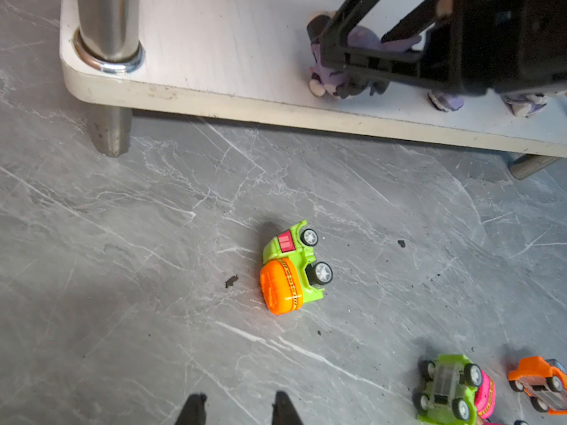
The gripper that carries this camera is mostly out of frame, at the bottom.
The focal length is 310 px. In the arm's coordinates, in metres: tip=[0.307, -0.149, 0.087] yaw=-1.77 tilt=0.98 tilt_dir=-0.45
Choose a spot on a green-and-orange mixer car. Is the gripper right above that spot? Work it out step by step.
Green-and-orange mixer car: at (293, 274)
Going straight down, the gripper lands at: (184, 408)
Offset right in the image ≈ 0.052 m
Offset up in the image ≈ 0.065 m
Image right, in the arm's axes = (cos(yaw), sin(yaw)) = (cos(-1.77), sin(-1.77)) = (-0.198, -0.980)
Image up, in the arm's axes = (-sin(yaw), cos(yaw)) = (0.980, -0.198)
Move = offset right * image right + offset up * image up = 0.052 * (-0.198, -0.980) + 0.065 * (0.980, -0.198) = (0.053, -0.064) m
Goal = tip + move = (0.307, -0.149) + (0.053, -0.064) = (0.360, -0.213) m
Length of the move = sqrt(0.053^2 + (-0.064)^2) = 0.083 m
Lined up (within 0.02 m)? 0.083 >= 0.02, so no
